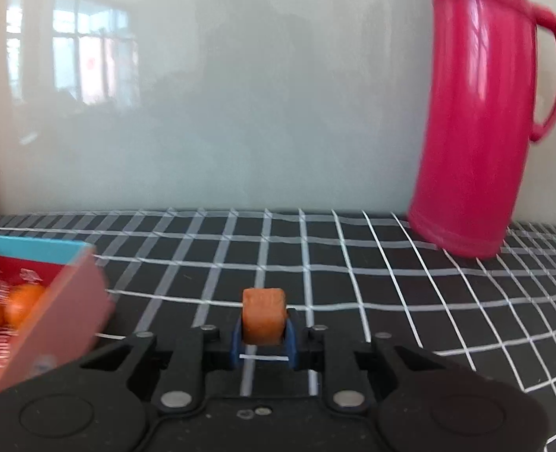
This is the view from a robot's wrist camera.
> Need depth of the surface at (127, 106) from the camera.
323 mm.
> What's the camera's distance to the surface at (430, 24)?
266 mm.
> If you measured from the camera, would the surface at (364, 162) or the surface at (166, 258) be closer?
The surface at (166, 258).
